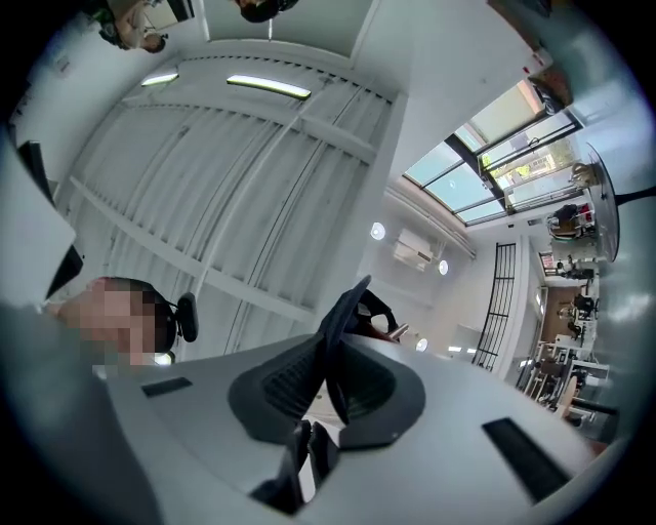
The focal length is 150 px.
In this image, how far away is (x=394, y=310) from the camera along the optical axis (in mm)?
4812

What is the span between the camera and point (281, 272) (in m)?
1.54

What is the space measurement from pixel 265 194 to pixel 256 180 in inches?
8.24

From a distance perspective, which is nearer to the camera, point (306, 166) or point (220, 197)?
point (220, 197)

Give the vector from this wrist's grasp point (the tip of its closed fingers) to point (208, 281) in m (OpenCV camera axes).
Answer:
(-1.059, 0.156, 1.078)

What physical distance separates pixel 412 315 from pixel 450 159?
198.83 inches

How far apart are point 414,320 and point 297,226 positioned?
547.7 centimetres

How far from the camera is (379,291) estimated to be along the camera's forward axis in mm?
4708

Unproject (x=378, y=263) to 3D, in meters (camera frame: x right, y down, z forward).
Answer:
(1.637, 0.150, 4.740)

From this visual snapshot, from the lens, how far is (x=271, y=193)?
1581mm

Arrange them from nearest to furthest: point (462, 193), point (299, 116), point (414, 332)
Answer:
point (299, 116)
point (462, 193)
point (414, 332)

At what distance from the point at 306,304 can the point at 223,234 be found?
1.15 meters

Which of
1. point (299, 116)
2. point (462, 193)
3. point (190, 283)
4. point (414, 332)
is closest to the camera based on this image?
point (190, 283)

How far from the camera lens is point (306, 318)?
136.8 cm

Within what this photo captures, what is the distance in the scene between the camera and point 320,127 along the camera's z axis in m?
1.57

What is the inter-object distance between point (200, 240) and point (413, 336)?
21.368 feet

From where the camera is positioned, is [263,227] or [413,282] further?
[413,282]

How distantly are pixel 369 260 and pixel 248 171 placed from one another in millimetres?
3995

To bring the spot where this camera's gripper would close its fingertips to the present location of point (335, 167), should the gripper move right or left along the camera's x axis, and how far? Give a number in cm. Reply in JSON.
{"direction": "right", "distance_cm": 11.6}

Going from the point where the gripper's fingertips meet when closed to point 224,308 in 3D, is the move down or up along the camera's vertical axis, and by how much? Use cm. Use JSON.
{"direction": "down", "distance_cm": 46.3}

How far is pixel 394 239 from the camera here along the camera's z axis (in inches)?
192.52

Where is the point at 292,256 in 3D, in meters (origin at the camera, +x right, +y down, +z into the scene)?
(-0.358, -0.015, 1.580)

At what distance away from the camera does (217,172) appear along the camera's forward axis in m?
1.43

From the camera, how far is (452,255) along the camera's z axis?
5.27 meters

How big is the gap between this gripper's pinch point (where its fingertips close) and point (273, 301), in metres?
1.34

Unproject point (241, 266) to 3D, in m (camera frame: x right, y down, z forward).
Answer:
(-0.876, 0.080, 1.461)

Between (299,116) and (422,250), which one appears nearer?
(299,116)
